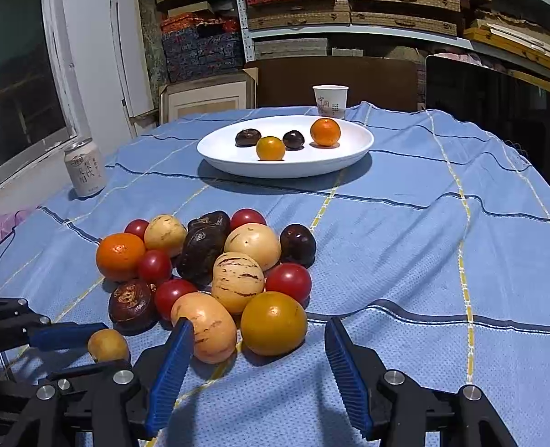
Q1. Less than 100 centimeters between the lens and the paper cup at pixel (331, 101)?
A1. yes

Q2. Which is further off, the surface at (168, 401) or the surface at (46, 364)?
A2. the surface at (46, 364)

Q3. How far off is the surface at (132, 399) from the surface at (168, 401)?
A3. approx. 1.5 centimeters

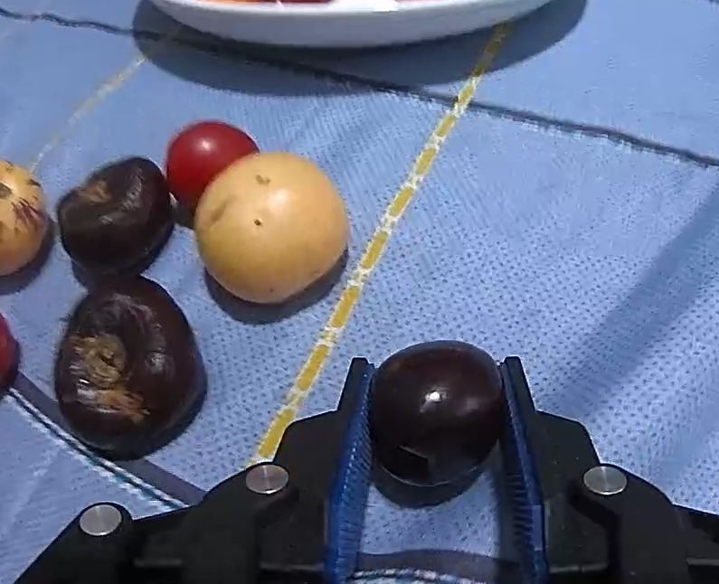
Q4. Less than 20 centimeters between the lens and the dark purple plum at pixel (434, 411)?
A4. yes

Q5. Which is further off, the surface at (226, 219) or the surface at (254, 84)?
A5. the surface at (254, 84)

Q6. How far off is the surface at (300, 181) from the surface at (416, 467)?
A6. approx. 7.9 centimeters

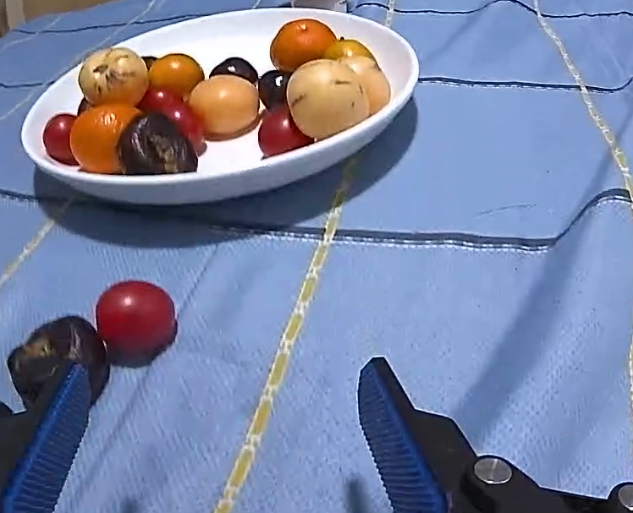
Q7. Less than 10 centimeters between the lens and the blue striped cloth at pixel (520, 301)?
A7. no

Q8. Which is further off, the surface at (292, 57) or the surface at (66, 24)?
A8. the surface at (66, 24)

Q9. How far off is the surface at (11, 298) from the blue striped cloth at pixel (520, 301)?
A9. approx. 23.5 centimeters

